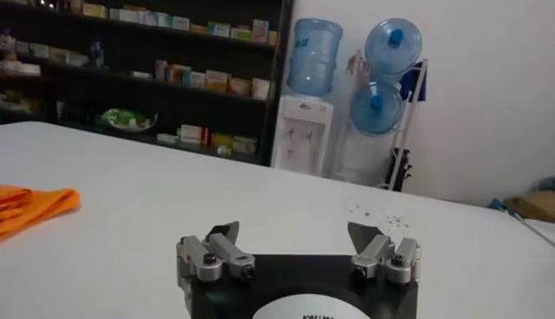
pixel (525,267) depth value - 0.430 m
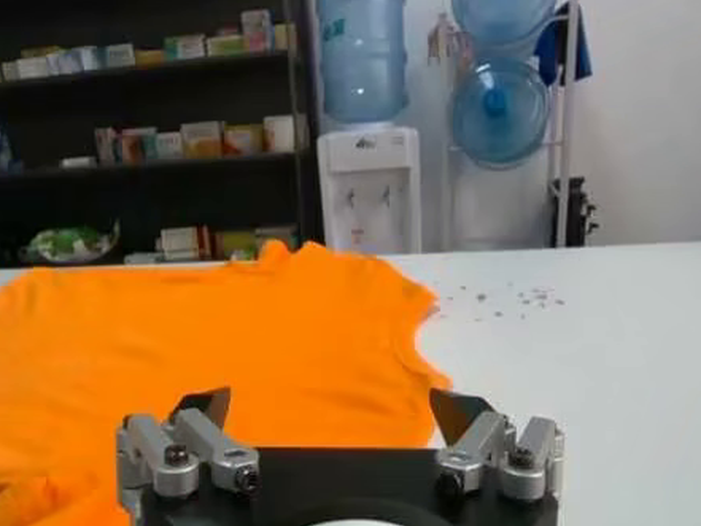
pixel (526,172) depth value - 1.910 m
